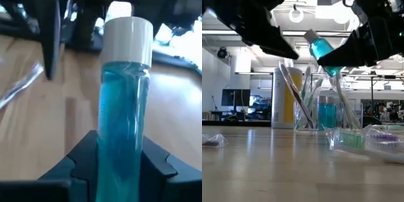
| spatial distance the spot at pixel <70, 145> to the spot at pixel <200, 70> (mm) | 504 |
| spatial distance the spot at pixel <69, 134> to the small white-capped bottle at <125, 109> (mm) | 214 |
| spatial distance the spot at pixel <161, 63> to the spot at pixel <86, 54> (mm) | 229 |
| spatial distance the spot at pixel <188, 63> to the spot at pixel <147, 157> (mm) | 616 |
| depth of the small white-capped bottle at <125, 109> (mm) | 79 |
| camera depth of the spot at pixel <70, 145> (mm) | 266 |
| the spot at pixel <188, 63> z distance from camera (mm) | 617 |
